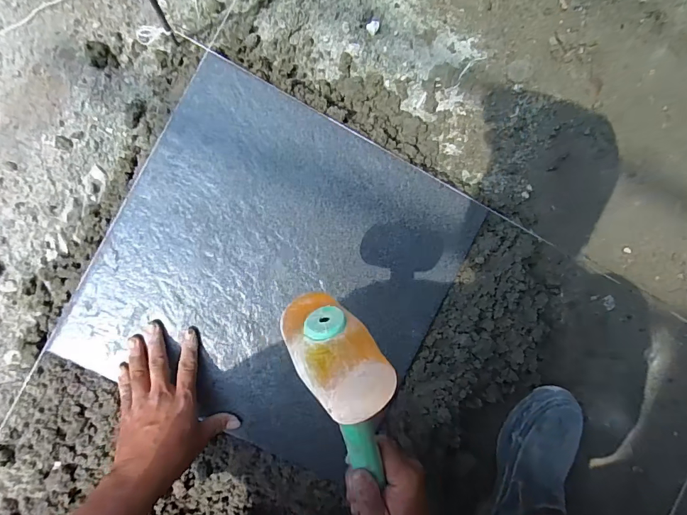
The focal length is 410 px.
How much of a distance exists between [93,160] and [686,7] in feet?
2.954

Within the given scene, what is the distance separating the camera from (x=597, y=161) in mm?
609

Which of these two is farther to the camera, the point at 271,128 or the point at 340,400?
the point at 271,128

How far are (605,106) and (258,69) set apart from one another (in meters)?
0.514

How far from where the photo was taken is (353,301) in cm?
51.4

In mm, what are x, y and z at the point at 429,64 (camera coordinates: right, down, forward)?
(125, -278, 590)

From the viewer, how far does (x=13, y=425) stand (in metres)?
0.502

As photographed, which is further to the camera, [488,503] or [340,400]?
[488,503]

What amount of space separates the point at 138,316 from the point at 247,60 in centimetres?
34.6

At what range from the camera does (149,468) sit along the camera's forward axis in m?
0.388

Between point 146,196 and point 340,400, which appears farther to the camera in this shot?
point 146,196

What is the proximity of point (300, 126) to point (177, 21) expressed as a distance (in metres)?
0.219

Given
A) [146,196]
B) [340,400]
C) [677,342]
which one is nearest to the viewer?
[340,400]

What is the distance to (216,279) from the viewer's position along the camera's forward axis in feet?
1.621

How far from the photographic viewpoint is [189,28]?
527 mm

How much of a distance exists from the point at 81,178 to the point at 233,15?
28.8 centimetres

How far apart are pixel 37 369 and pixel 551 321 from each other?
2.199ft

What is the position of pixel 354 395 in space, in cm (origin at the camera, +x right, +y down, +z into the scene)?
(0.7, 8.4, 25.0)

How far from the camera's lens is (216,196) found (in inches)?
19.42

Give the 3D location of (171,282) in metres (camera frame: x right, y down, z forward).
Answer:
(-0.205, 0.030, 0.487)

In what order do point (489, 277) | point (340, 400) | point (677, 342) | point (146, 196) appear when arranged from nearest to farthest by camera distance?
point (340, 400), point (146, 196), point (489, 277), point (677, 342)

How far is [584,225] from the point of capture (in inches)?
23.95

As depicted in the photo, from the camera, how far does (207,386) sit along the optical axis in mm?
493
